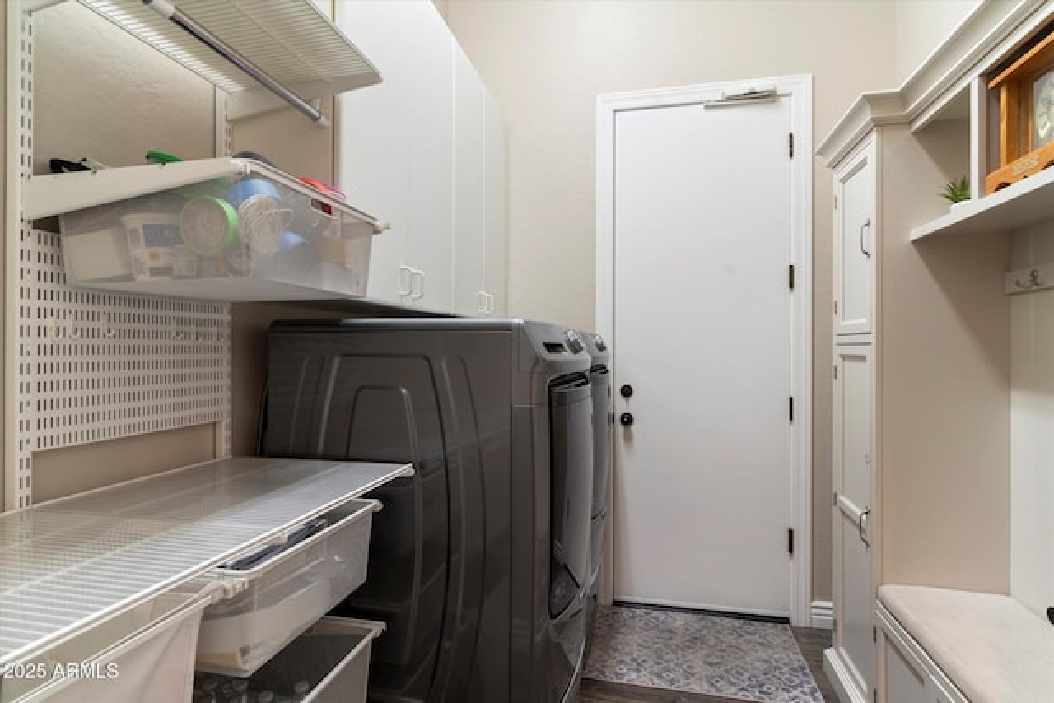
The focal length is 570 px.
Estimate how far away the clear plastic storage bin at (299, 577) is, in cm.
87.2
